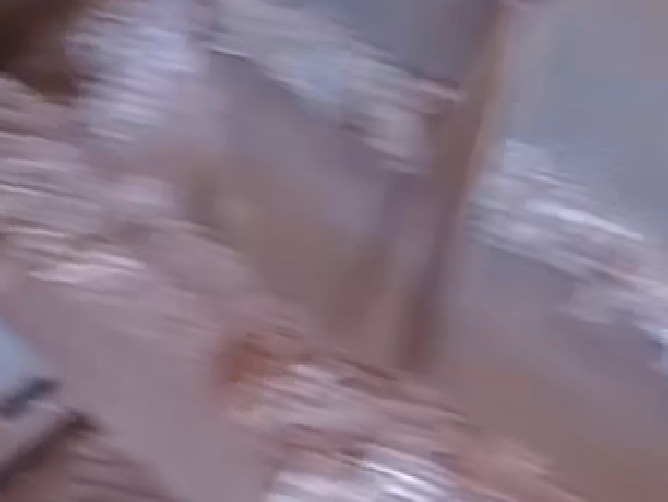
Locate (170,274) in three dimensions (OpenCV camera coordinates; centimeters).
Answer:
(-11.7, 1.6, 77.4)

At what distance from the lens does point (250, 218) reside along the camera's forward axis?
1163 mm

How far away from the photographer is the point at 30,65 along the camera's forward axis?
115.9 cm

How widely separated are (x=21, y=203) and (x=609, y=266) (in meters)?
0.44

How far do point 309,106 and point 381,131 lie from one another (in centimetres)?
7.4

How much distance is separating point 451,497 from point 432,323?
0.820ft

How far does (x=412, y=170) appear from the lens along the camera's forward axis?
85.0cm

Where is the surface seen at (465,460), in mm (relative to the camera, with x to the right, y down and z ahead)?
(81, 131, 703)

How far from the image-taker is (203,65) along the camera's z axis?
104.5cm

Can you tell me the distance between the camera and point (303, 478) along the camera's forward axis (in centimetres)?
63.7

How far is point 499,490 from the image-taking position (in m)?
0.70

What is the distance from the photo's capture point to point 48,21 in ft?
3.78

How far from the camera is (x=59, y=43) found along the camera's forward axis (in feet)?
3.81

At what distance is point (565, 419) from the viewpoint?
964 mm

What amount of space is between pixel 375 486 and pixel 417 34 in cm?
52.3

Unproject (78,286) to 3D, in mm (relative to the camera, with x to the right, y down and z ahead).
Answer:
(-175, 25, 740)
